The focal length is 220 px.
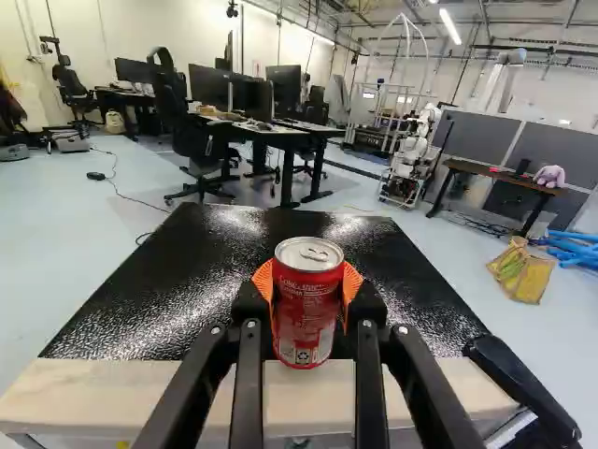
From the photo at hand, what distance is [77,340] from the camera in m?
0.208

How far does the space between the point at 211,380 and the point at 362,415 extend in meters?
0.079

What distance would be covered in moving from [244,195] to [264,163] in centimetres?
114.5

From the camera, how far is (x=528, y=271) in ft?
5.027

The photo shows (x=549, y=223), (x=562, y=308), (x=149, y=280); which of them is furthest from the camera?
(x=549, y=223)

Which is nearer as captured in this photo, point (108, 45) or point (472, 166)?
point (472, 166)

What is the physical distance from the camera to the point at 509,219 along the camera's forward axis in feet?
8.622

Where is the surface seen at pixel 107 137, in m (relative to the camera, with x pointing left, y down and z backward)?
(3.670, -1.760, -4.021)

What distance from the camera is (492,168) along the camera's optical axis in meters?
2.573

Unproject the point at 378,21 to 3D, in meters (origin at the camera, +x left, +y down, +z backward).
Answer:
(-1.881, -5.600, -5.778)

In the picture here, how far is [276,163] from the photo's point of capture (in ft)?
12.748

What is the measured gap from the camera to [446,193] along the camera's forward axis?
3.011 metres

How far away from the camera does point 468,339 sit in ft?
0.849

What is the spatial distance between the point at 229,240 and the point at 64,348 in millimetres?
228

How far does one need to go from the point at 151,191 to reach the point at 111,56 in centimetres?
388.0

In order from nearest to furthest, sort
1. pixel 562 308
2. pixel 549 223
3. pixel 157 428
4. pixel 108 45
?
pixel 157 428 < pixel 562 308 < pixel 549 223 < pixel 108 45

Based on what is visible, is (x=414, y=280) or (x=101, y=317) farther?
(x=414, y=280)

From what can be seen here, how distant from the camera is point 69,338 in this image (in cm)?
20.9

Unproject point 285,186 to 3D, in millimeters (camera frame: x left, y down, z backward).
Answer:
(223, -471, -2236)

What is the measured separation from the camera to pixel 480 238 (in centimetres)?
239.1

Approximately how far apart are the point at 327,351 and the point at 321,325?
35mm

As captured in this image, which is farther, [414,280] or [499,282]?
[499,282]
